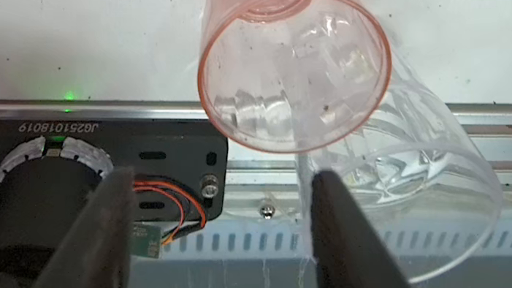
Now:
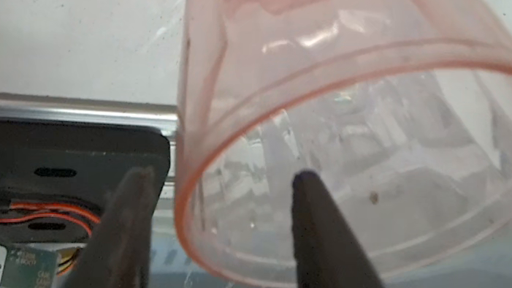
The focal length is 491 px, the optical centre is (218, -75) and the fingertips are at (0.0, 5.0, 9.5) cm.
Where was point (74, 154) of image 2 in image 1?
[163, 139]
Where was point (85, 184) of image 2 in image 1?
[173, 165]
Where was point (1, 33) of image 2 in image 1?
[112, 56]
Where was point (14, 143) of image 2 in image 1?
[125, 134]
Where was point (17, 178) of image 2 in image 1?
[128, 162]
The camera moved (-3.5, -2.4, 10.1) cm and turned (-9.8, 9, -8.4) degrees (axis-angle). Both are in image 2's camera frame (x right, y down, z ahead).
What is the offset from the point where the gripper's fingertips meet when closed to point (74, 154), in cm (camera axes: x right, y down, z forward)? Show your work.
Match in image 1: (163, 139)
Lens distortion: small
Without the rotation = (163, 139) rotated by (9.8, -9, 8.4) degrees = (64, 35)
Parallax in y = 35 − 154 = -119 px
Pixels from centre = 35 − (-75) = 110 px
Depth = (focal length × move down − pixels from centre × move ahead) ÷ parallax = (491 × (-2.4) − 110 × 10.1) ÷ (-119) = (-1178.4 − 1111) ÷ (-119) = -2289.4 ÷ (-119) = 19.2 cm
Right of the camera ≈ -5.6 cm
Down from the camera ≈ 8.4 cm
Offset = (right, down, depth) − fingertips = (-5.6, 8.4, 19.2) − (0.0, 5.0, 9.5) = (-5.6, 3.4, 9.7) cm
Would closing now pinch that exact spot? no
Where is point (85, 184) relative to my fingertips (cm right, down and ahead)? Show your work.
Match in image 1: (173, 165)
Lens distortion: small
Without the rotation = (173, 165) rotated by (9.8, -9, 8.4) degrees = (71, 60)
Parallax in y = 60 − 184 = -124 px
Pixels from centre = 60 − (-75) = 135 px
Depth = (focal length × move down − pixels from centre × move ahead) ÷ parallax = (491 × (-2.4) − 135 × 10.1) ÷ (-124) = (-1178.4 − 1363.5) ÷ (-124) = -2541.9 ÷ (-124) = 20.5 cm
Right of the camera ≈ -5.6 cm
Down from the camera ≈ 10.1 cm
Offset = (right, down, depth) − fingertips = (-5.6, 10.1, 20.5) − (0.0, 5.0, 9.5) = (-5.6, 5.1, 11.0) cm
Would closing now pinch that exact spot? no
